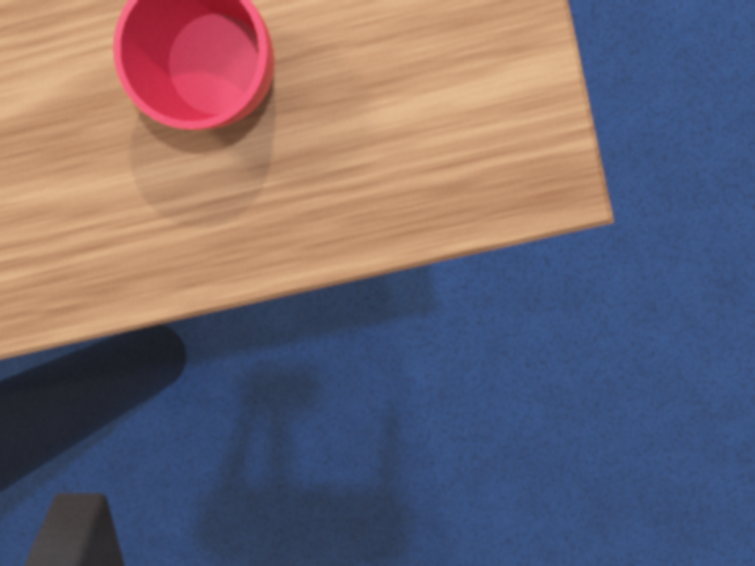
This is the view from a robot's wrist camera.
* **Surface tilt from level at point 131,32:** 86°
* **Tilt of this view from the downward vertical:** 8°
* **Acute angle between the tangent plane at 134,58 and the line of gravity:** 5°
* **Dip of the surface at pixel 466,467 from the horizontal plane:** 0°
